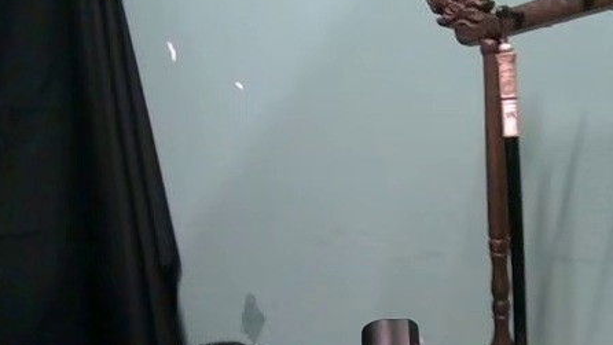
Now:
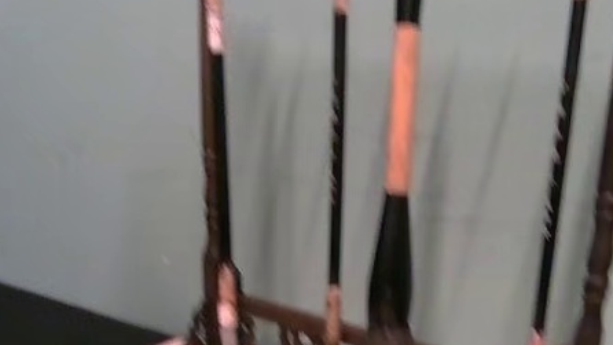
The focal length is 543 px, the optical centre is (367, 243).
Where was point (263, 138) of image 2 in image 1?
[534, 215]
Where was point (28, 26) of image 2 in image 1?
[296, 127]
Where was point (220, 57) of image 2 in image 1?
[516, 140]
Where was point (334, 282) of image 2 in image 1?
out of view
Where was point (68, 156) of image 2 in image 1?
[329, 240]
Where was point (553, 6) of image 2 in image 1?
out of view
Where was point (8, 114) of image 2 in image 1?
[278, 205]
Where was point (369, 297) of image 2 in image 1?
out of view
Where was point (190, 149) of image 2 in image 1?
[451, 230]
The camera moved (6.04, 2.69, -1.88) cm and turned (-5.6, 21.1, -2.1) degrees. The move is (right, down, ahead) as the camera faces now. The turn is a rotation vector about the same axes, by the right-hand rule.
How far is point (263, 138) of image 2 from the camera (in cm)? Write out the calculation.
Match in image 1: (534, 215)
Lens distortion: small
Corrected for the turn = (534, 215) rotated by (5.6, -21.1, 2.1) degrees = (331, 165)
Parallax in x = 331 - 263 = 68 px
Pixels from centre = 331 - 367 = -36 px
Depth = (focal length * move right - pixels from centre * move ahead) / parallax = (543 * 6.04 - (-36) * (-1.88)) / 68 = (3279.72 - 67.68) / 68 = 3212.04 / 68 = 47.2 cm
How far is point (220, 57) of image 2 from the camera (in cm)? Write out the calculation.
Match in image 1: (516, 140)
Lens distortion: small
Corrected for the turn = (516, 140) rotated by (5.6, -21.1, 2.1) degrees = (318, 89)
Parallax in x = 318 - 220 = 98 px
Pixels from centre = 318 - 367 = -49 px
Depth = (focal length * move right - pixels from centre * move ahead) / parallax = (543 * 6.04 - (-49) * (-1.88)) / 98 = (3279.72 - 92.12) / 98 = 3187.6 / 98 = 32.5 cm
